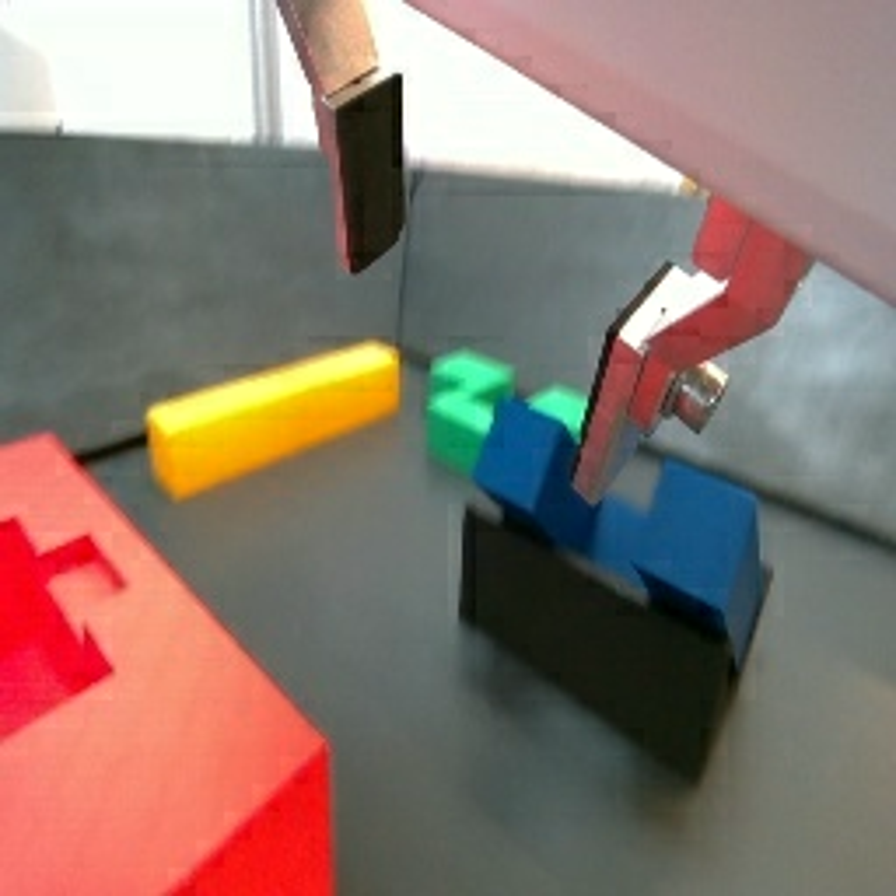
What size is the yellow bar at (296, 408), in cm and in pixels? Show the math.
True span ≈ 19.6 cm
Opposite edges: (153, 456), (396, 376)
Span in the image = √((396 - 153)² + (456 - 376)²) = 256 px
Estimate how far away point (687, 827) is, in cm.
19.6
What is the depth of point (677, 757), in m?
0.212
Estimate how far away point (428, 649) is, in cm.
26.0
